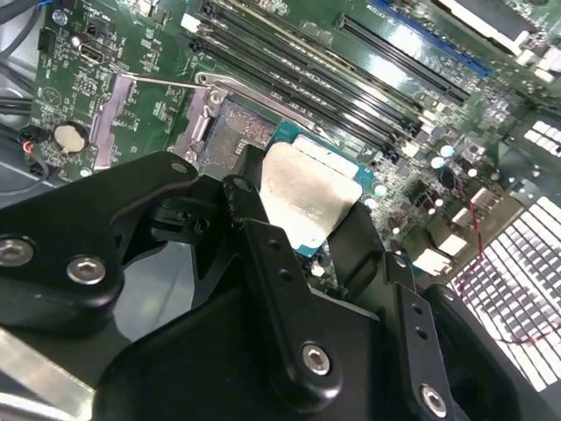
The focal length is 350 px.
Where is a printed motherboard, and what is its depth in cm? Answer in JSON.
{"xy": [412, 88], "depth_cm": 21.3}
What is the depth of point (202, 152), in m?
0.237
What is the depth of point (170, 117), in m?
0.231
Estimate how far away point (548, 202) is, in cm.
20.1
